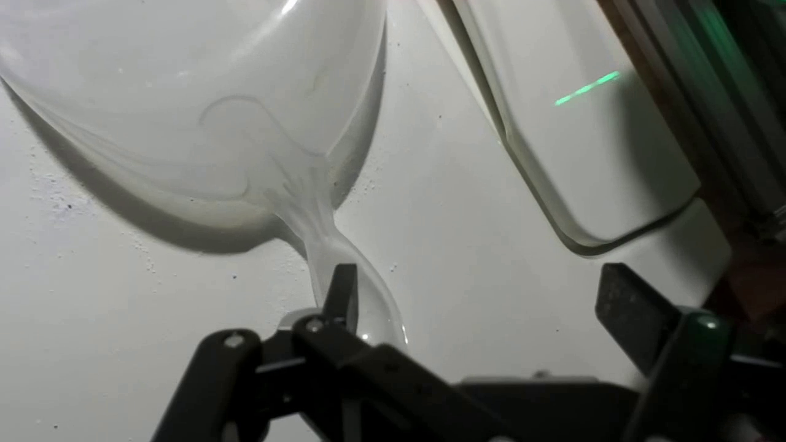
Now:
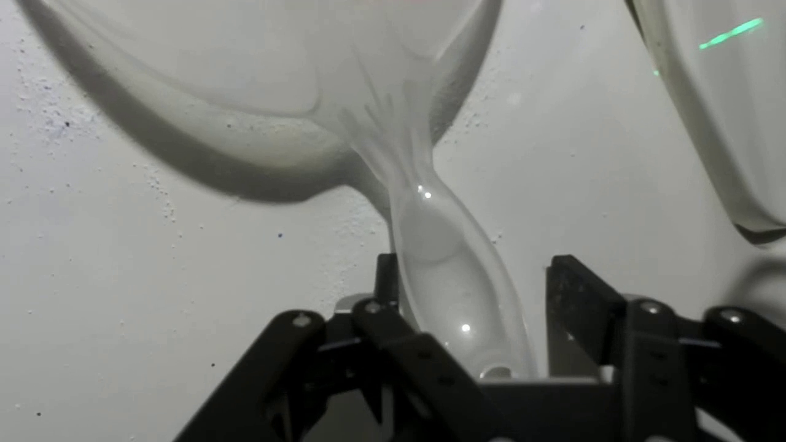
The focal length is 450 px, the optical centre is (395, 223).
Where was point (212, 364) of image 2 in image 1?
hidden
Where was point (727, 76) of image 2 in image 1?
[550, 140]
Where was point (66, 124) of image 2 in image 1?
[69, 206]
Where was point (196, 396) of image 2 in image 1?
hidden
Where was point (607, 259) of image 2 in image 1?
[474, 278]
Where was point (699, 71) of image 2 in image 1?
[530, 138]
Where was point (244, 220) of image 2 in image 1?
[206, 268]
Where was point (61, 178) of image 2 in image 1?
[66, 246]
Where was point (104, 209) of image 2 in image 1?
[100, 267]
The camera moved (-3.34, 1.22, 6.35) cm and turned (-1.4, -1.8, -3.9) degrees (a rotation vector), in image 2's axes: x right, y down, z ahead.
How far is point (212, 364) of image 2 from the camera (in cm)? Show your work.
Match in image 1: hidden, so can't triangulate
Estimated depth ~ 17.8 cm
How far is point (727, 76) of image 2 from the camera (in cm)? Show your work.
Match in image 1: (550, 140)
Lens distortion: small
Corrected for the turn = (550, 140) rotated by (1.4, 1.8, 3.9) degrees = (573, 139)
Disparity in x = 573 - 727 = -154 px
Pixels from centre = 573 - 395 = 178 px
Depth = (focal length * move right - pixels from centre * move ahead) / disparity = (450 * (-3.34) - 178 * 6.35) / (-154) = (-1503 - 1130.3) / (-154) = -2633.3 / (-154) = 17.1 cm
